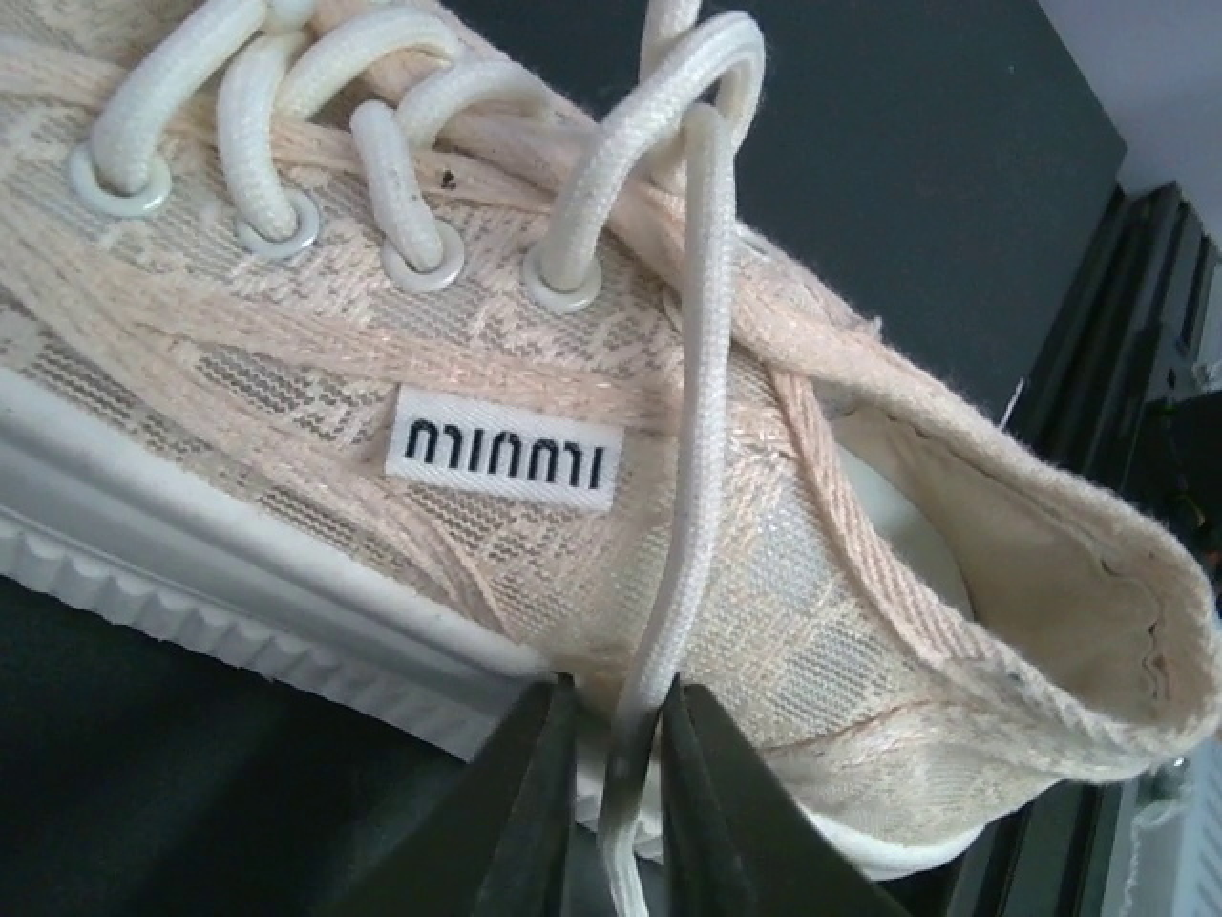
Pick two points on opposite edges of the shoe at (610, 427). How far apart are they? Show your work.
Real span ≈ 9.1 cm
Edge pixels: (610, 115), (610, 864)
Span in pixels = 864 − 115 = 749 px
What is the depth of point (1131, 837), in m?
0.23
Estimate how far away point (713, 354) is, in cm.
7.8
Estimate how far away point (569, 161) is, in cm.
8.5
